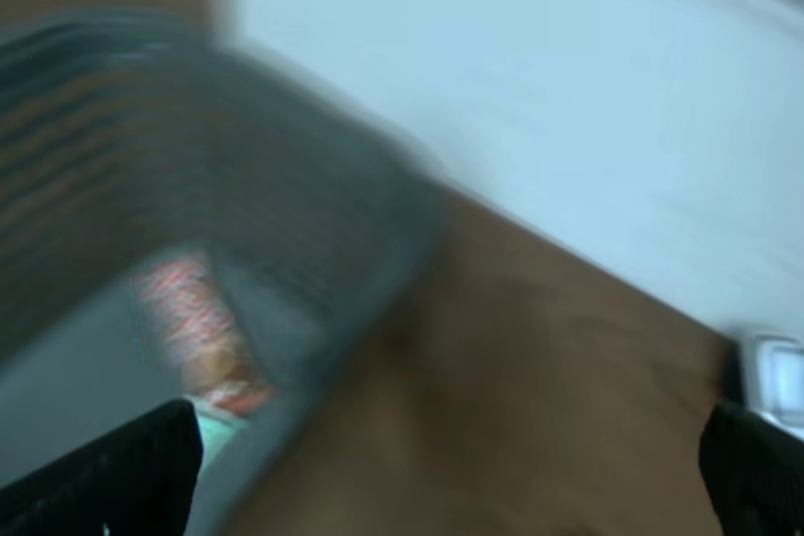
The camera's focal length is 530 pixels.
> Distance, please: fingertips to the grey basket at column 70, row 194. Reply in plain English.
From the end effector fingertips to the grey basket at column 70, row 194 it is 431 mm.
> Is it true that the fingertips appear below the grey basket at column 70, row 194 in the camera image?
Yes.
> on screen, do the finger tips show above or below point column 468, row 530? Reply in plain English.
The finger tips appear above point column 468, row 530 in the photo.
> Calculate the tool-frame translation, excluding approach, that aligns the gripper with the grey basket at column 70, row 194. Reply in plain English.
Aligning the claw with the grey basket at column 70, row 194 in the tool frame takes 292 mm to the left and 72 mm down.
